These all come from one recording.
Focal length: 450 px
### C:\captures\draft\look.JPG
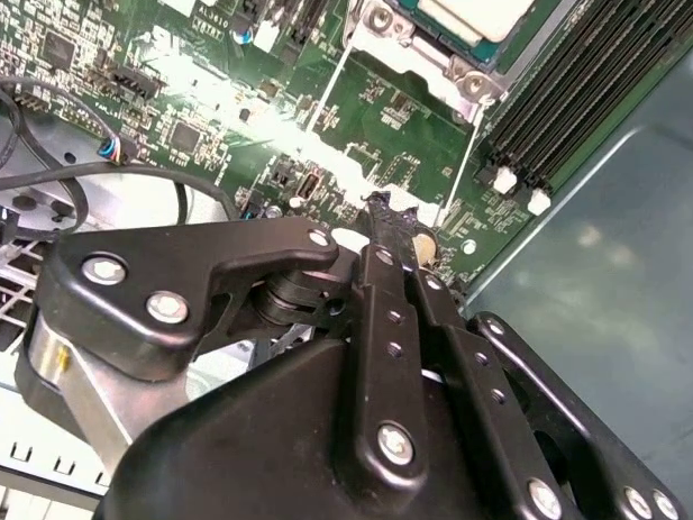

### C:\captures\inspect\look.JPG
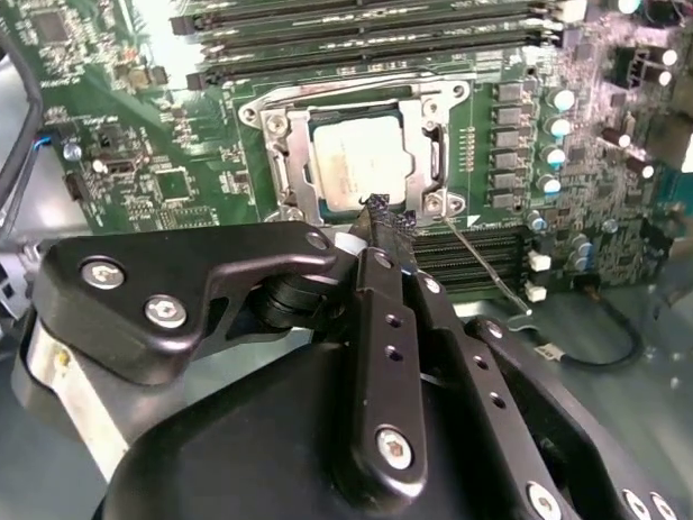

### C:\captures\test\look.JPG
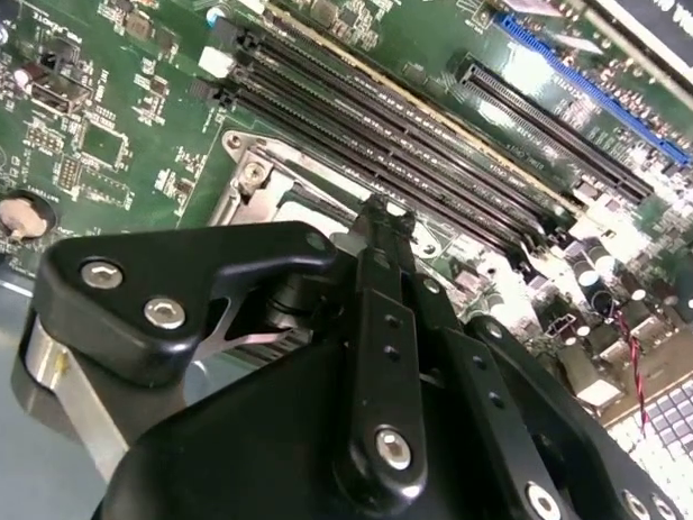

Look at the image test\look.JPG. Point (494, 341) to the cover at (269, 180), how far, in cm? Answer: Around 10.6 centimeters
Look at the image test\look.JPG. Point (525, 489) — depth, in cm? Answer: Around 6.4 centimeters
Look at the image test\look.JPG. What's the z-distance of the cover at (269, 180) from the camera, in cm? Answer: Around 17.6 centimeters
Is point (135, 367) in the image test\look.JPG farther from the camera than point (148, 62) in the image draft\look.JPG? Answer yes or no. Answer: No
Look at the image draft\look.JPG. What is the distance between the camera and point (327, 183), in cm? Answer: Around 21.3 centimeters
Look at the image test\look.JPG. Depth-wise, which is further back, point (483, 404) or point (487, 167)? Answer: Point (487, 167)
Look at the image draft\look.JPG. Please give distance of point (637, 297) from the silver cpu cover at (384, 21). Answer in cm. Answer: Around 13.6 centimeters
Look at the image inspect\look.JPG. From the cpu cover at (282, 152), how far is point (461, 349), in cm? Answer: Around 14.3 centimeters
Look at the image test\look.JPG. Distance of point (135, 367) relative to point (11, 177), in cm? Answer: Around 16.9 centimeters
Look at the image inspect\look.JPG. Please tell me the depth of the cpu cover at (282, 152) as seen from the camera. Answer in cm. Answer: Around 20.6 centimeters
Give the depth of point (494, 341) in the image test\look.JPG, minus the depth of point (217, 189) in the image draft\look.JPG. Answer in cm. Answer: -9.0 centimeters
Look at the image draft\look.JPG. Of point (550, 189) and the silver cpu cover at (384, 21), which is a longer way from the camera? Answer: Point (550, 189)
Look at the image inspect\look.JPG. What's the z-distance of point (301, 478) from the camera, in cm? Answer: Around 6.0 centimeters
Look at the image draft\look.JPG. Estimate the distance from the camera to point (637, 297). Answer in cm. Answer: Around 15.3 centimeters
